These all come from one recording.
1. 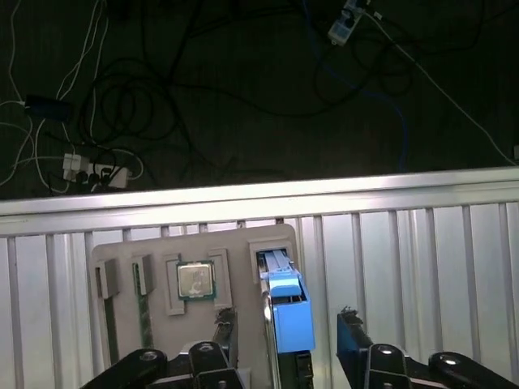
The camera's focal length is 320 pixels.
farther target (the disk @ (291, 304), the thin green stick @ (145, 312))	The thin green stick
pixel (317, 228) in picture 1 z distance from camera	33 centimetres
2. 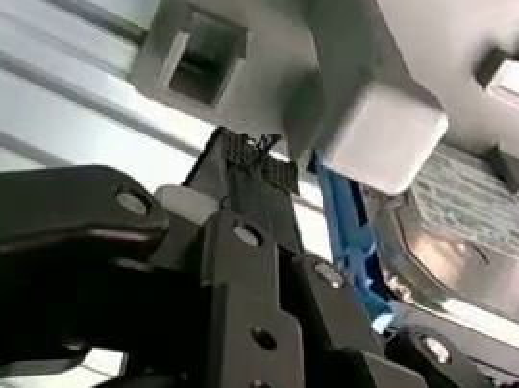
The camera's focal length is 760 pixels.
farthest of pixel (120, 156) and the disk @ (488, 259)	Pixel (120, 156)
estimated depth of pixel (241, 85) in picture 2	35 centimetres
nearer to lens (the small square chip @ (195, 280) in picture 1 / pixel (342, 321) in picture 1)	Pixel (342, 321) in picture 1
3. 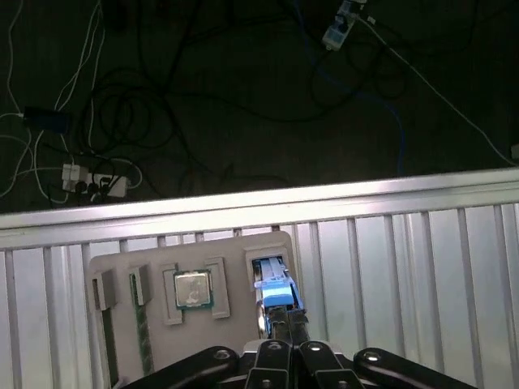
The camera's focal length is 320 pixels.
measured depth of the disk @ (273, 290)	17 centimetres
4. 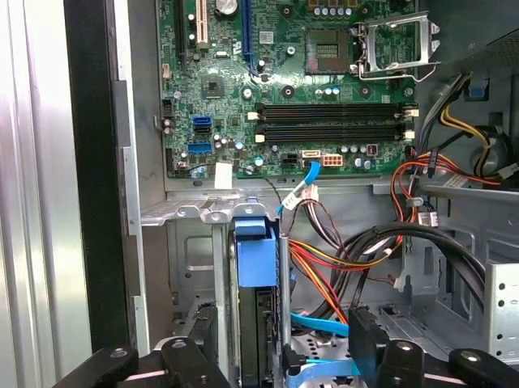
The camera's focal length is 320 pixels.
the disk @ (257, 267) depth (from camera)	18 centimetres
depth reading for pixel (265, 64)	31 centimetres
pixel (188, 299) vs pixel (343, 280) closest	Pixel (343, 280)
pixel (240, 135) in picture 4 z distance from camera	31 centimetres
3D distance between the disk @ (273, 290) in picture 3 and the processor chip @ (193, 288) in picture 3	16 centimetres
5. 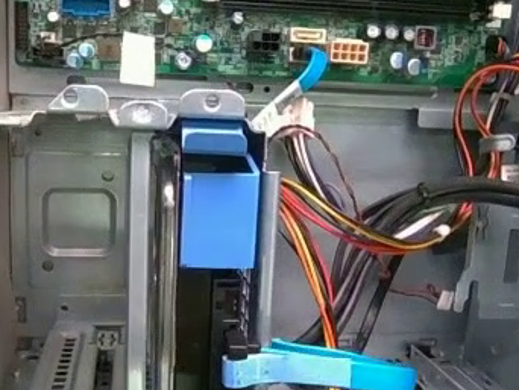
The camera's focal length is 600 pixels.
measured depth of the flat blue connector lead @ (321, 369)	17 centimetres
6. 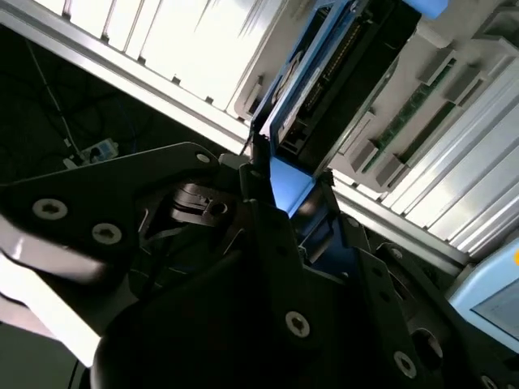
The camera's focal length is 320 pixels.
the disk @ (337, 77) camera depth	13 centimetres
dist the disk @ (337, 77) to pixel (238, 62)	22 centimetres
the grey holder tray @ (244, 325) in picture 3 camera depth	32 centimetres
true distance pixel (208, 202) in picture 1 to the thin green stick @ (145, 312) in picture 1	12 centimetres
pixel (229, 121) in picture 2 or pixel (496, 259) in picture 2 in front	Pixel (496, 259) in picture 2
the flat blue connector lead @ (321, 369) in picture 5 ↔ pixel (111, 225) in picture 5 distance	18 centimetres
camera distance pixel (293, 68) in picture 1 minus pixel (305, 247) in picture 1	78 centimetres
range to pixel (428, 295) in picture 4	30 centimetres
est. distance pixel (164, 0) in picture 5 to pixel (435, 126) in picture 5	16 centimetres
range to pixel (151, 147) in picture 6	120 centimetres
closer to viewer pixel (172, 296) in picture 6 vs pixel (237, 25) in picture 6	Pixel (172, 296) in picture 6
